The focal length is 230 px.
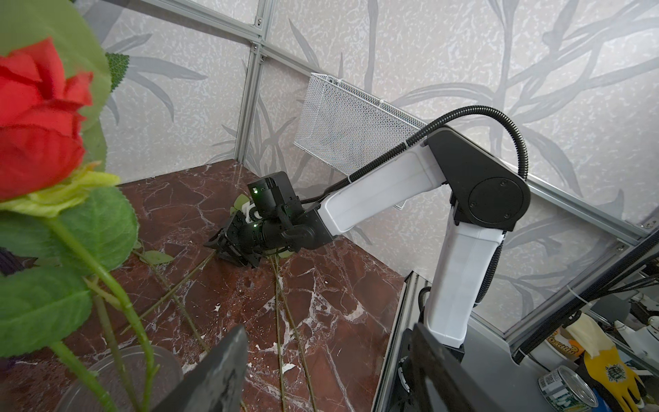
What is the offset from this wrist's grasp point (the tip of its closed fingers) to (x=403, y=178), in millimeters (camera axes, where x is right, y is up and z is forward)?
(96, 83, 198)

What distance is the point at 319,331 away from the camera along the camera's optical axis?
0.46 metres

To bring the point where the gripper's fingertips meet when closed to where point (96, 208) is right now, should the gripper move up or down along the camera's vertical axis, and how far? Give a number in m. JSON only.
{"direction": "up", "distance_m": 0.049}

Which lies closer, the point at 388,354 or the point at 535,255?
the point at 388,354

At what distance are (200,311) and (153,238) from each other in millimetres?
193

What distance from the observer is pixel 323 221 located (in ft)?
1.17

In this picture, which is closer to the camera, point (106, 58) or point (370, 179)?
point (106, 58)

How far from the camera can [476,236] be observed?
0.28m

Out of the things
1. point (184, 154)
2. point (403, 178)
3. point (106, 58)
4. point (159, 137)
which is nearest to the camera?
point (106, 58)

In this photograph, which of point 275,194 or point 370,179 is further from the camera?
point 275,194

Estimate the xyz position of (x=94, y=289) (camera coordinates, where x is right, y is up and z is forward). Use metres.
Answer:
(-0.133, -0.045, 0.132)

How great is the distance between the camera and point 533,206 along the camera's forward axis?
0.54 meters

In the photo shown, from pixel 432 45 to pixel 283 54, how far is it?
1.334ft

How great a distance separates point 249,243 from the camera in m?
0.43

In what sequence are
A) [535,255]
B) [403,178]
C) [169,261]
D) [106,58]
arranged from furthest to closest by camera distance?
[535,255] → [169,261] → [403,178] → [106,58]

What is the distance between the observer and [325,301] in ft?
1.71

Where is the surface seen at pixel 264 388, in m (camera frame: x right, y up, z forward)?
(-0.098, -0.264, 0.356)

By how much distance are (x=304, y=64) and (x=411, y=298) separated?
683 millimetres

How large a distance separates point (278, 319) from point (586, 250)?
0.69 meters

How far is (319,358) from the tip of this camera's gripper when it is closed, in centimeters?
38.8

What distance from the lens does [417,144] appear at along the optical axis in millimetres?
272

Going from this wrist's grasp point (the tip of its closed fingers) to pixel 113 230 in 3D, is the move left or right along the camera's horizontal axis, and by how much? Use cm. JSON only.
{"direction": "left", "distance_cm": 12.2}

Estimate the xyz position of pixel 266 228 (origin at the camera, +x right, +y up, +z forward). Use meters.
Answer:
(-0.111, -0.038, 0.415)

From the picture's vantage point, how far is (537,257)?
56.7cm

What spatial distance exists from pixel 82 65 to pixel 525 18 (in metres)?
0.68

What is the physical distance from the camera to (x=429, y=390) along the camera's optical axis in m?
0.08

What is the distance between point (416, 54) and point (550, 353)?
77.4cm
